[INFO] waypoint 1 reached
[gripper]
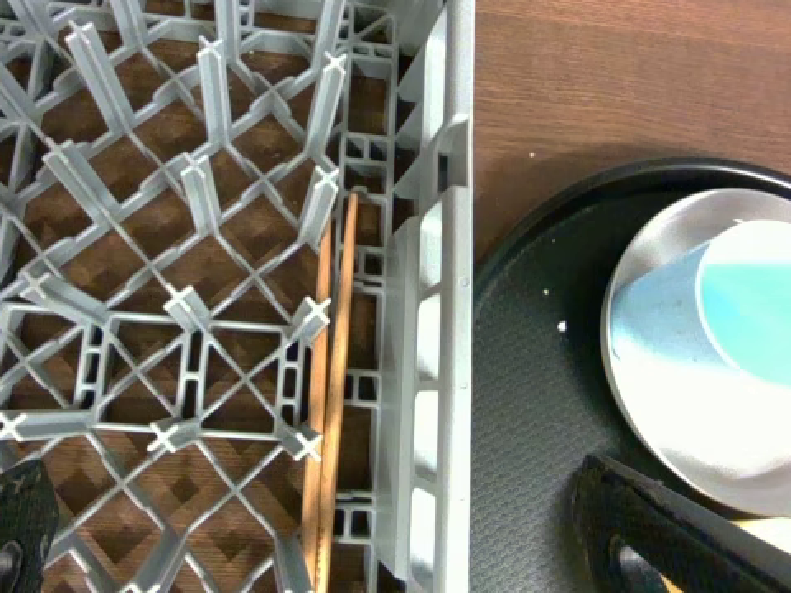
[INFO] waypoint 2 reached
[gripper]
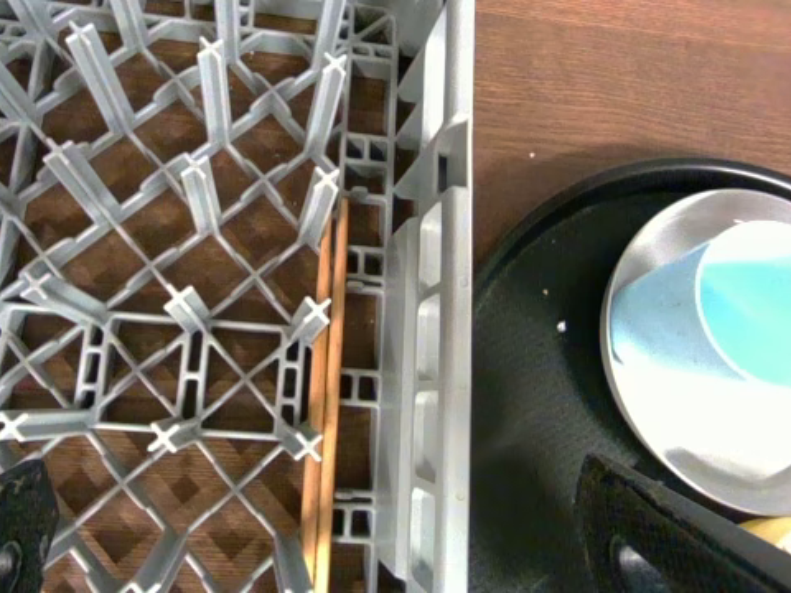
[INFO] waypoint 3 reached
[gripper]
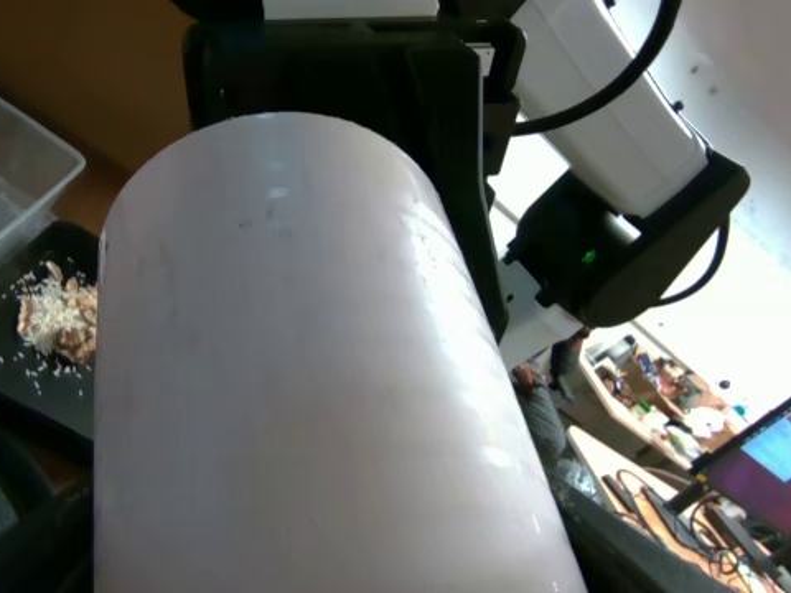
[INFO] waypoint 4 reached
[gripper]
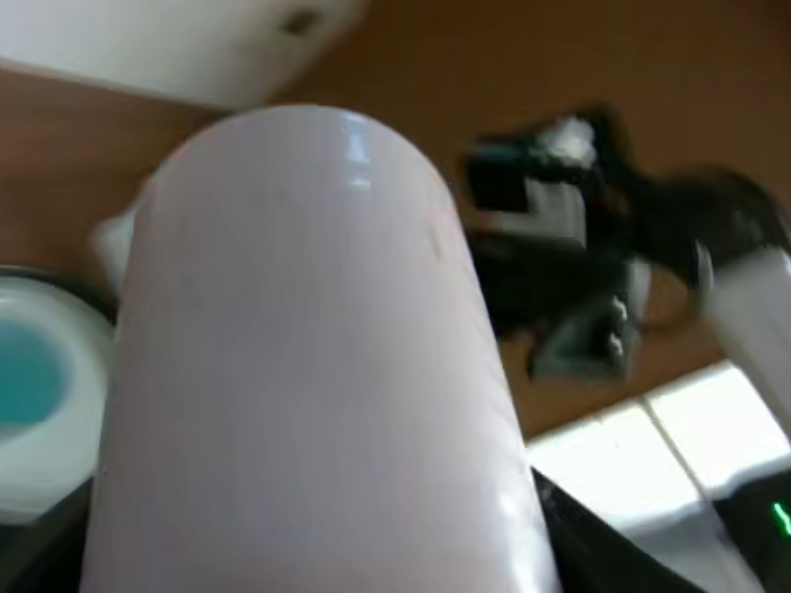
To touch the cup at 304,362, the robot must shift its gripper 1 millimeter left, 34 millimeters up and 12 millimeters back.
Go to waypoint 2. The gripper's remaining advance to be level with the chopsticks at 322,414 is 144 millimeters.
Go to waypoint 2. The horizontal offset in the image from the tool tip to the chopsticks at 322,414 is 2 millimeters right.
